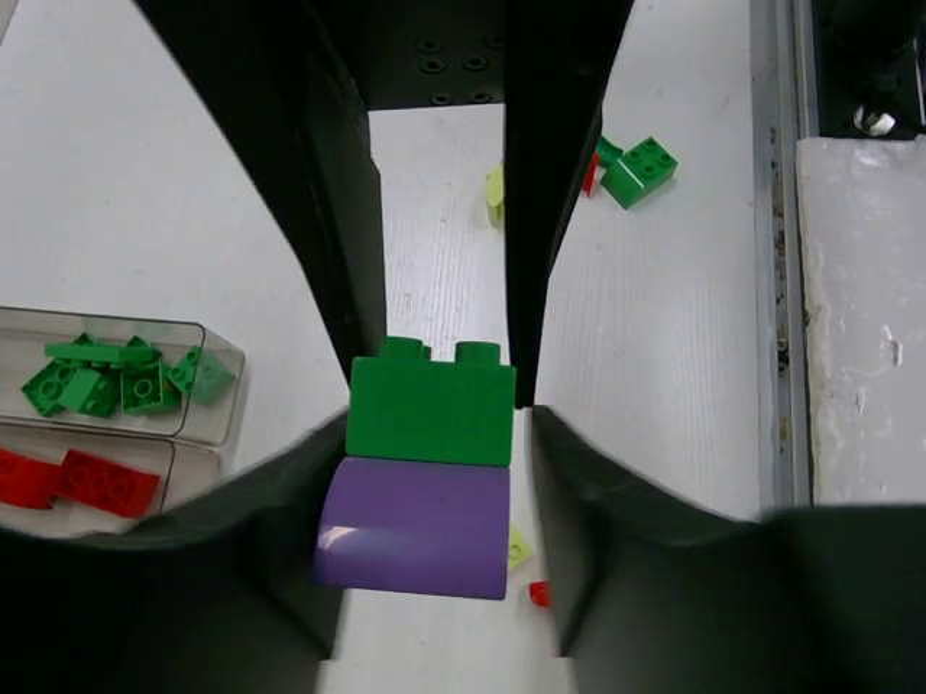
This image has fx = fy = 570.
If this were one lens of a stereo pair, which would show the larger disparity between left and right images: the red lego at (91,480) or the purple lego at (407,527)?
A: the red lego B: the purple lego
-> B
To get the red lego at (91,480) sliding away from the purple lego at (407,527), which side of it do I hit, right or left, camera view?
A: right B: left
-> A
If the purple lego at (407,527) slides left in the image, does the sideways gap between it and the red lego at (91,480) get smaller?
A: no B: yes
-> B
